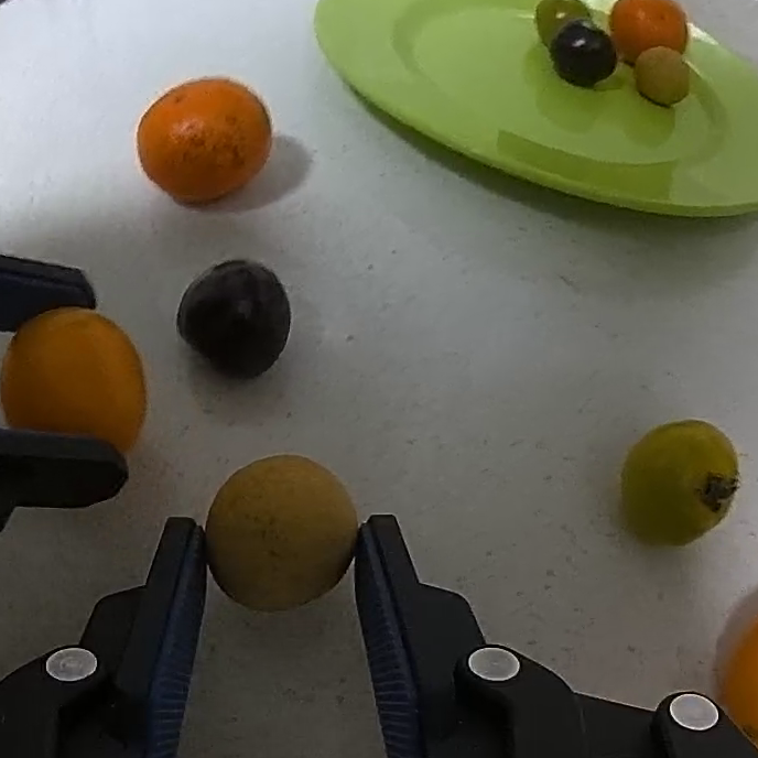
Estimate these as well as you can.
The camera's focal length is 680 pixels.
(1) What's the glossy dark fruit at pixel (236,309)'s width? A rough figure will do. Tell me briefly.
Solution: I'd estimate 0.03 metres.
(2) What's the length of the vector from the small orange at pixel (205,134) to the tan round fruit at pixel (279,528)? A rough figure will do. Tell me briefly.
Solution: They're about 0.12 metres apart.
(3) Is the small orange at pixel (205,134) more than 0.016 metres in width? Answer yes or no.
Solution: yes
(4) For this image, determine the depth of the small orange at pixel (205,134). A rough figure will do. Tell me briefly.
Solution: About 0.18 metres from the camera.
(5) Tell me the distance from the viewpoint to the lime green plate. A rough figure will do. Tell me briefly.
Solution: Roughly 0.27 metres.
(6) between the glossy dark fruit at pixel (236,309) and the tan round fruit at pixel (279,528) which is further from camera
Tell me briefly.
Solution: the glossy dark fruit
